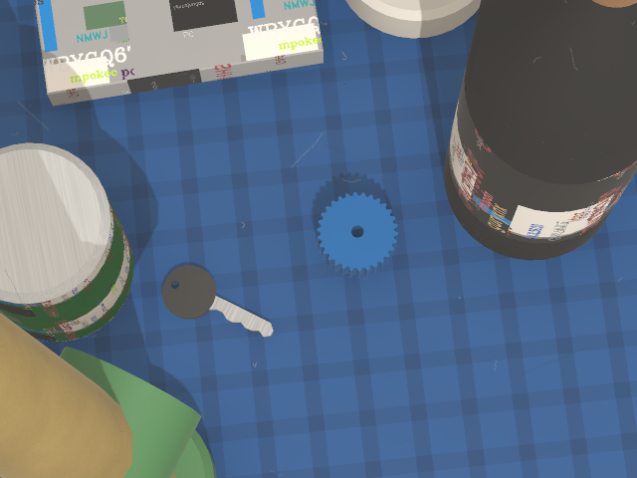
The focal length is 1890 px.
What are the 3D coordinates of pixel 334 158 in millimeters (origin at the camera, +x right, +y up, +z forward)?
(8, 41, 965)

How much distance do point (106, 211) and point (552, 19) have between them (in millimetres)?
248

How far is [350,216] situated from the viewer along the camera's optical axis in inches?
36.98

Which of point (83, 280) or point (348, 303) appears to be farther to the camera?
point (348, 303)

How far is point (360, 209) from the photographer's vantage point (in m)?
0.940

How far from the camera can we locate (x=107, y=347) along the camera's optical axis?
3.098ft

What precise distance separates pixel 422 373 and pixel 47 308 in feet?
0.645

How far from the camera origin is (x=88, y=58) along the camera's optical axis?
955 mm

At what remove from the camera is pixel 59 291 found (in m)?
0.841

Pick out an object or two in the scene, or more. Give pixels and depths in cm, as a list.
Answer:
- can (59,245): 84.3 cm
- gear (362,223): 93.9 cm

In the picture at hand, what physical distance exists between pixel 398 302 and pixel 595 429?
11.6 centimetres

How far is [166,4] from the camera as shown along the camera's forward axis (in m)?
0.961

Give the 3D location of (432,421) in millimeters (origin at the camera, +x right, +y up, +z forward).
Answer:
(56, -90, 935)

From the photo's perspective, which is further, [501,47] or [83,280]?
[83,280]

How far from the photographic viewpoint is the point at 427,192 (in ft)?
3.151

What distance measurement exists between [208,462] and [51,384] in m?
0.245

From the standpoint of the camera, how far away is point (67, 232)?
84.4 cm

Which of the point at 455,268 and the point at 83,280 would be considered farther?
the point at 455,268
